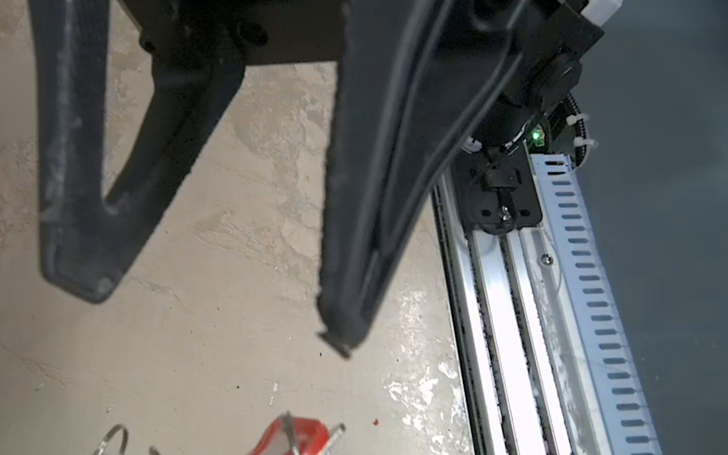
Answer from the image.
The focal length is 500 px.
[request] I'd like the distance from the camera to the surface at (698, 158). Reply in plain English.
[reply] Estimated at 54.5cm.
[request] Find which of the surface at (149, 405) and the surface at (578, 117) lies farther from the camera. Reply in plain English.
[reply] It would be the surface at (578, 117).
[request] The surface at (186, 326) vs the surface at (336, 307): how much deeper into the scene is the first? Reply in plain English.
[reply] 29.2cm, approximately.
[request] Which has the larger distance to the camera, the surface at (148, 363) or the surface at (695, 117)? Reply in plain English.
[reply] It would be the surface at (695, 117).
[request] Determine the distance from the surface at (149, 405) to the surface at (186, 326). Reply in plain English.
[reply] Straight line: 5.9cm.
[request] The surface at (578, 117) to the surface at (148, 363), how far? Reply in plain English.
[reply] 44.7cm
